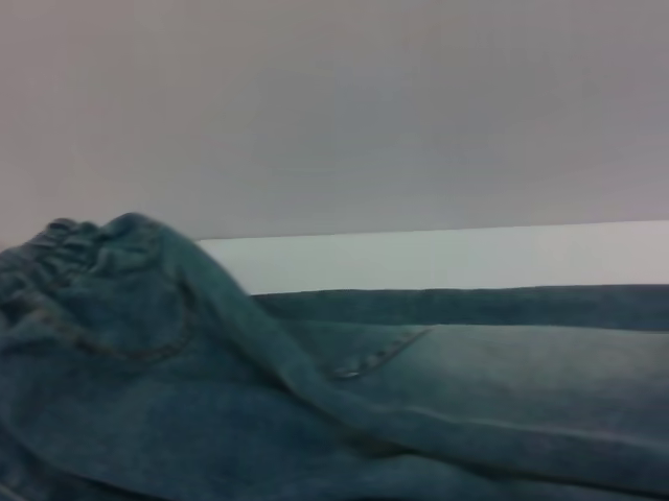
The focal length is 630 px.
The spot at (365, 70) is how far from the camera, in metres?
about 0.384 metres
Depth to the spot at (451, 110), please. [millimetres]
about 375 millimetres
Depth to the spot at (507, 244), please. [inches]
about 15.4 inches
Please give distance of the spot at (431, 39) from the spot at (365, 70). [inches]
about 1.9 inches
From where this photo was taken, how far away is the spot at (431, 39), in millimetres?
about 353 millimetres
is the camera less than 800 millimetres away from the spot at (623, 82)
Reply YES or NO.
YES
